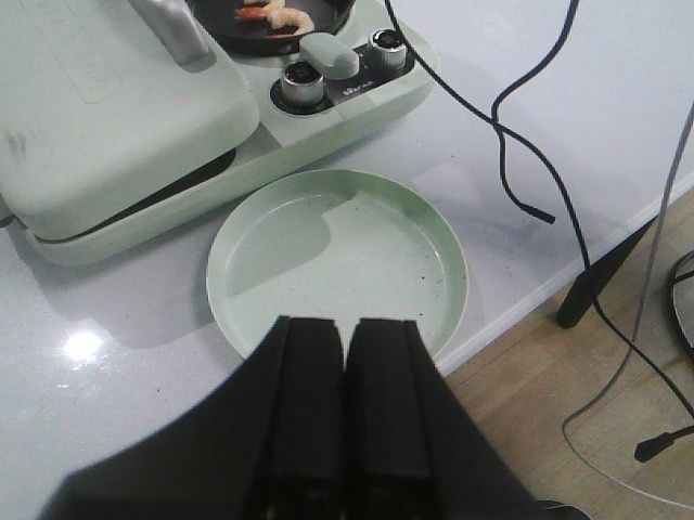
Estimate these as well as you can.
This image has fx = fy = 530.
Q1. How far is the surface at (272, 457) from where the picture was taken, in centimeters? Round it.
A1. It's roughly 7cm from the lens.

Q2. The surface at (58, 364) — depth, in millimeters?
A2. Looks like 348mm.

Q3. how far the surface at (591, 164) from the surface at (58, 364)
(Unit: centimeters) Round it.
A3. The distance is about 45cm.

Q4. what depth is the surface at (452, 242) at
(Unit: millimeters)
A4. The camera is 400mm from the surface at (452, 242).

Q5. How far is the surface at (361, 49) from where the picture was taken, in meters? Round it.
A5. I'd say 0.46m.

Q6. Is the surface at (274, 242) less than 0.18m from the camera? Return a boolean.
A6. False

